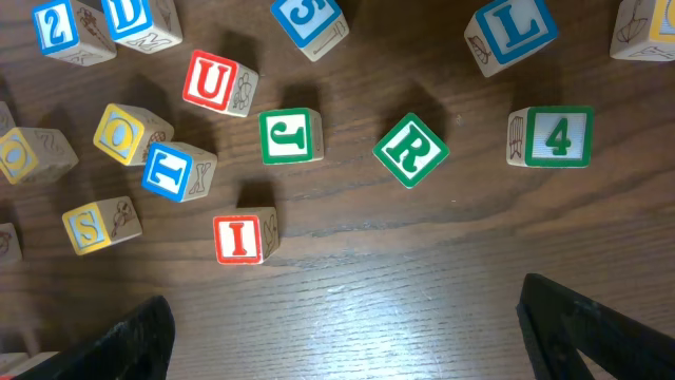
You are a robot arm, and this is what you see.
After rotating this photo by 180 degrees, is the block at <291, 132> to the right or left of the yellow-topped cube at <132, 128>?
Answer: left
Which way does the block at <291, 132> slide in the picture if it's pulled toward the yellow-topped cube at <132, 128>, right or left?
Answer: left
